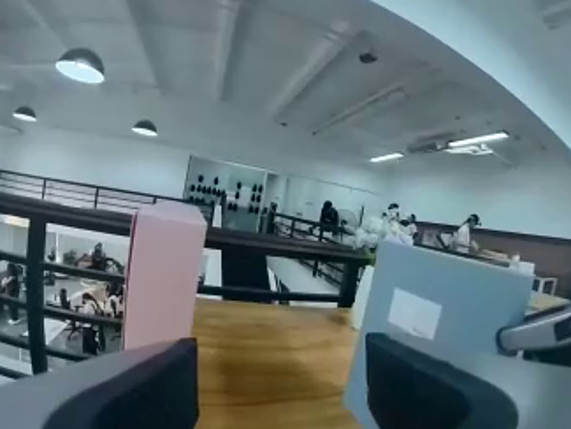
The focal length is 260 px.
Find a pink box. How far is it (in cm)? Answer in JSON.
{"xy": [164, 275], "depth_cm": 20.9}
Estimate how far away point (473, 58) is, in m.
1.231
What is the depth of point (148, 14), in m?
3.111
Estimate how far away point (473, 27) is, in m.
1.246
